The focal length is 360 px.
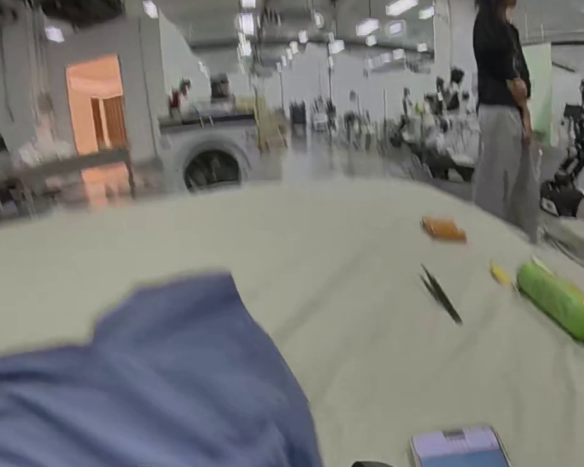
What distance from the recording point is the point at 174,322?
0.38m

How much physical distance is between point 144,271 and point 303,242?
0.28m

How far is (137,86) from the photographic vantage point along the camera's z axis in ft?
20.26

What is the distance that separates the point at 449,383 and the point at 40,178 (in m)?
2.44

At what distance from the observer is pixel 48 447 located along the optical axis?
0.701 feet

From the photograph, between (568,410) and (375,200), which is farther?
(375,200)

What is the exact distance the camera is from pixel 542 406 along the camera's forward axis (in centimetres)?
24.8

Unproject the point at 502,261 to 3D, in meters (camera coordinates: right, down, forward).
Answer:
(0.367, 0.033, 0.563)

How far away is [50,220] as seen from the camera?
0.98 metres

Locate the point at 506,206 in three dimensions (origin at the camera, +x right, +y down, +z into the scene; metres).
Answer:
(1.077, -0.183, 1.634)

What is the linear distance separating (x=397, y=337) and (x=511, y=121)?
1.60 metres

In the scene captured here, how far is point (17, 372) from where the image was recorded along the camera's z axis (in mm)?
297

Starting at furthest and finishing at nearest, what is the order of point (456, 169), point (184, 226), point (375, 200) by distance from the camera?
point (456, 169), point (375, 200), point (184, 226)

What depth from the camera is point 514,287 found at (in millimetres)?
466

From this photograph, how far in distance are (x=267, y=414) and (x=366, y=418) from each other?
81mm

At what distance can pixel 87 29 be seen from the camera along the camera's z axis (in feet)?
18.41

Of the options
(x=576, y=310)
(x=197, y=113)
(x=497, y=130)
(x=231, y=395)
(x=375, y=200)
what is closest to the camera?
(x=231, y=395)

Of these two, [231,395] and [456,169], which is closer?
[231,395]

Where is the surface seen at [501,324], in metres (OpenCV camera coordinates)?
(0.255, 0.097, 0.377)

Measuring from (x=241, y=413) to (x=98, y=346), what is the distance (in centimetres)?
20.4

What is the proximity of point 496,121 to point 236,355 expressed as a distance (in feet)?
5.60

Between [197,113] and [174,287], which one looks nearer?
[174,287]

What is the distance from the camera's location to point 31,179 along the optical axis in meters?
1.91
